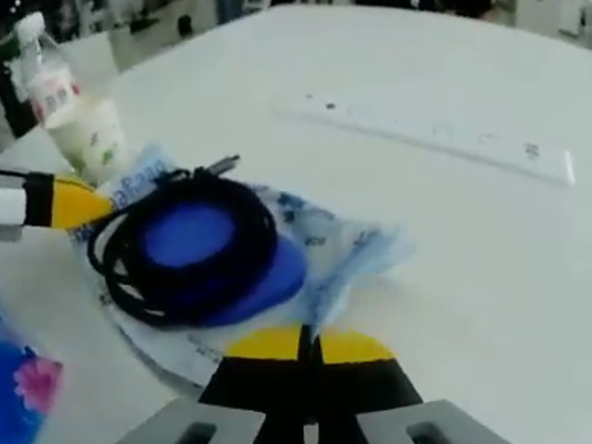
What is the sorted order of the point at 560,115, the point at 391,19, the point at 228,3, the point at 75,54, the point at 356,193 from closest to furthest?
the point at 356,193 < the point at 560,115 < the point at 391,19 < the point at 75,54 < the point at 228,3

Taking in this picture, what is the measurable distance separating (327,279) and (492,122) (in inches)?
9.19

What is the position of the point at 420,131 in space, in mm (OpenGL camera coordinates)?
(107, 76, -255)

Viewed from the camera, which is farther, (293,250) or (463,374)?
(293,250)

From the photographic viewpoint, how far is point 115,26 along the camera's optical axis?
383.1 centimetres

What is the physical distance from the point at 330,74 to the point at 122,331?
354 mm

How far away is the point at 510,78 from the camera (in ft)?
1.058

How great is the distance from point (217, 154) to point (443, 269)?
20.1cm

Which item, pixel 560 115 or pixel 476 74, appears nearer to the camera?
pixel 560 115

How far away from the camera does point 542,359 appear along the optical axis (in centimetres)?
11.3

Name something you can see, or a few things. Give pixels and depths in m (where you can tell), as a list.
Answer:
- clear plastic bag (345,254)
- white power strip (440,130): 0.254 m
- white table (546,283): 0.140 m
- black coiled cable (186,257)
- cup (89,138): 0.210 m

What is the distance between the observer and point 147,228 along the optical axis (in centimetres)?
18.5

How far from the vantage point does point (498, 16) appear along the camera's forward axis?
189.9 cm

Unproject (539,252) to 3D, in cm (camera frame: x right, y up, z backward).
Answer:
(14.5, -2.3, -15.5)

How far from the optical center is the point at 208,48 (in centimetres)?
56.1

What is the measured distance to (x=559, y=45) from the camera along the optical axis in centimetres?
44.1

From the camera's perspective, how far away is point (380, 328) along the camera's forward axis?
146mm

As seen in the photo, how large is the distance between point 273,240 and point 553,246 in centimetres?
17.0
